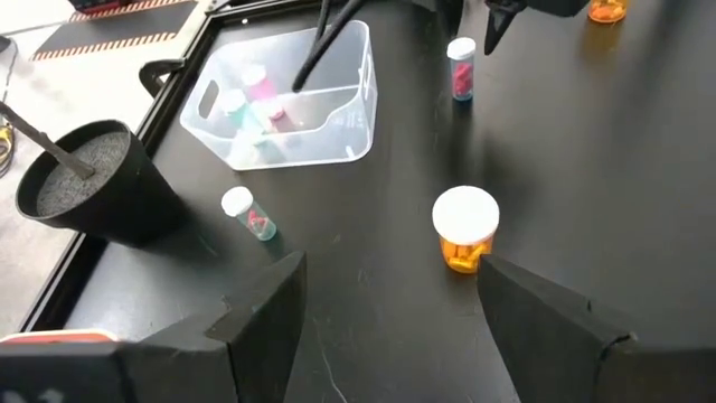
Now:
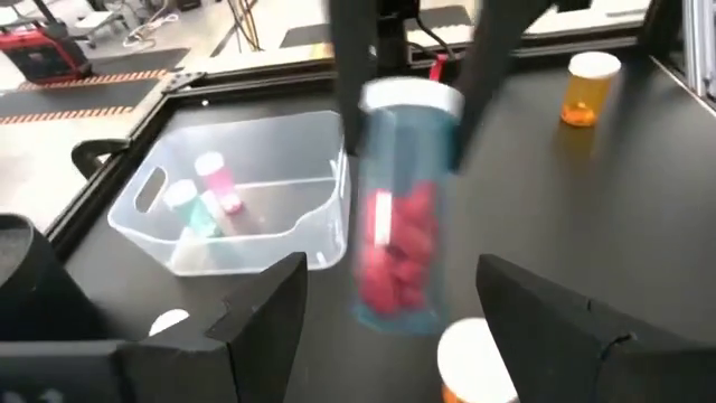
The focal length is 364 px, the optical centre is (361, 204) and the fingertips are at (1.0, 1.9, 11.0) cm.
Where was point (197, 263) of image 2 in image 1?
[250, 159]
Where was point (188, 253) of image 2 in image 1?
[242, 151]
